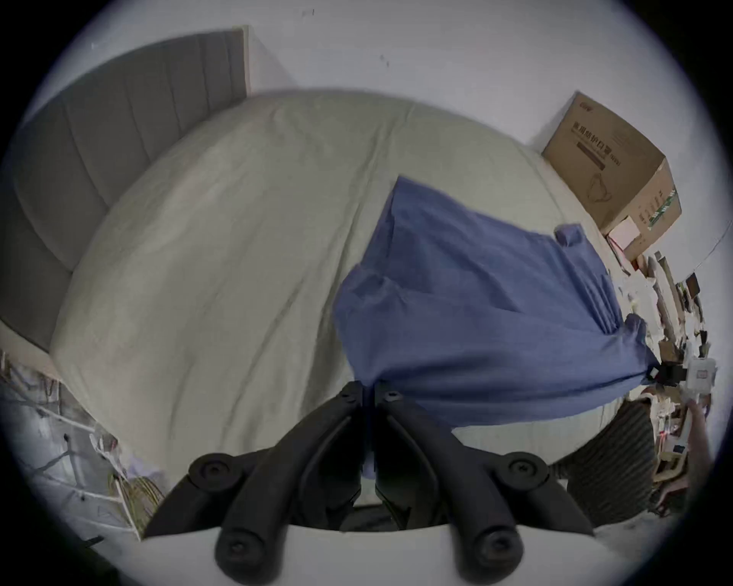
How far is the spot at <510, 131> from me, looking through this camera?
=> 72.8 centimeters
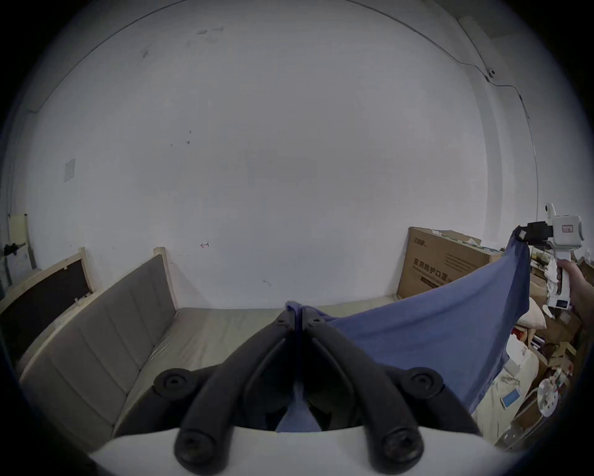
How far is the spot at <390, 166> from me, looking through this camera?
=> 91.6 centimeters
